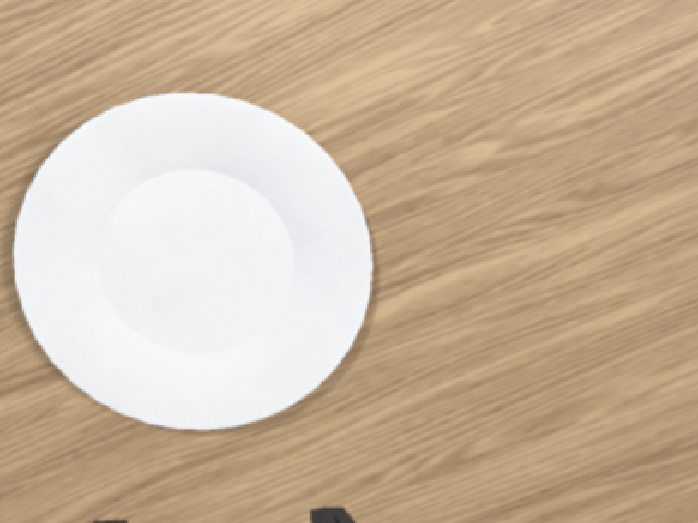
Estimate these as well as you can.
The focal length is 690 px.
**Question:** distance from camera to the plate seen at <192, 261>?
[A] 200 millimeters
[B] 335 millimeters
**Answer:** B

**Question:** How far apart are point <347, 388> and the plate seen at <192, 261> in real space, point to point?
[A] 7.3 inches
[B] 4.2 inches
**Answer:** B

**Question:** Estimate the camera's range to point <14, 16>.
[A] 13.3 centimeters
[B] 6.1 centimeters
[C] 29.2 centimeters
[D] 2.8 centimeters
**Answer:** C

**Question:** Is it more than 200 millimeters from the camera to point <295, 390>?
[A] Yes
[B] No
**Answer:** A

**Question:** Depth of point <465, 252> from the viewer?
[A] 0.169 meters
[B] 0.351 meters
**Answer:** B

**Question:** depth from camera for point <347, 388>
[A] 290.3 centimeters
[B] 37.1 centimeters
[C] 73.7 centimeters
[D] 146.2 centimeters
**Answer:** B

